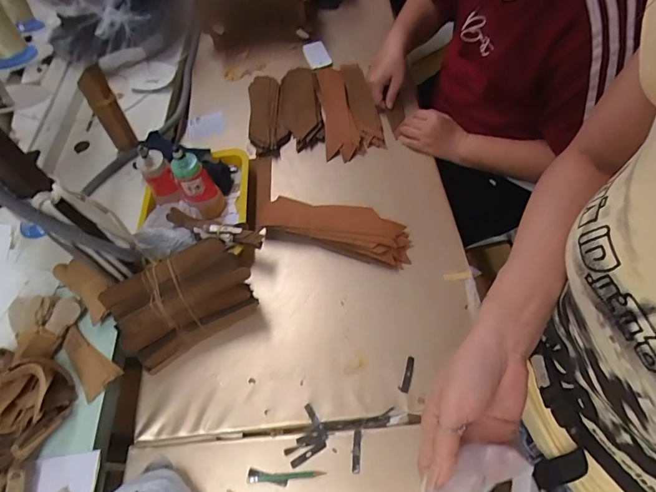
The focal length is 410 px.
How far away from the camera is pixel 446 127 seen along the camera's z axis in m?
0.78

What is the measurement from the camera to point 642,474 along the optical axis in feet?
1.10

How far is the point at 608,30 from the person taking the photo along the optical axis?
21.38 inches

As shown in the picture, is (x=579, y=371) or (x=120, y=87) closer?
(x=579, y=371)

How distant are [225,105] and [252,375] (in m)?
0.80

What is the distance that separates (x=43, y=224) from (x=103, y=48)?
2.210 ft

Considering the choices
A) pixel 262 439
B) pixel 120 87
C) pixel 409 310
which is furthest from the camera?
pixel 120 87

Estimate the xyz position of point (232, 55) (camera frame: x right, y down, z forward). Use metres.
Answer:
(-0.257, -0.515, 1.121)

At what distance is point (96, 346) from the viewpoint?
63.6cm

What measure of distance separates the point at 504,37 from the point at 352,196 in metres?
0.36

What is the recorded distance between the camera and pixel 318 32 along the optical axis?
3.981 feet

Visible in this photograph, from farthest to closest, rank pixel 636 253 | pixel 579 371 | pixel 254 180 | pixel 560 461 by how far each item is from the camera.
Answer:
pixel 254 180 > pixel 560 461 > pixel 579 371 > pixel 636 253

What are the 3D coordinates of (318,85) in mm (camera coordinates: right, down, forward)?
(-21, -355, 919)

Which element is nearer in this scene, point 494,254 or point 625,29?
point 625,29

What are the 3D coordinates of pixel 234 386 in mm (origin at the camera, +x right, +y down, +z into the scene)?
(-138, 208, 612)

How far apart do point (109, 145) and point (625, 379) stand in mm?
1003

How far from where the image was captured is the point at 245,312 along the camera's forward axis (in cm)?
66.0

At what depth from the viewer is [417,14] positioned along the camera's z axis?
876mm

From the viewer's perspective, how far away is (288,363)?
24.34 inches

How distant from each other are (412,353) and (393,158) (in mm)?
391

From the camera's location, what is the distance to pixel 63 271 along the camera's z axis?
650 millimetres

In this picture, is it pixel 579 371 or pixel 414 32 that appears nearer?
pixel 579 371

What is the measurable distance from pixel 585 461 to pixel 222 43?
44.64 inches
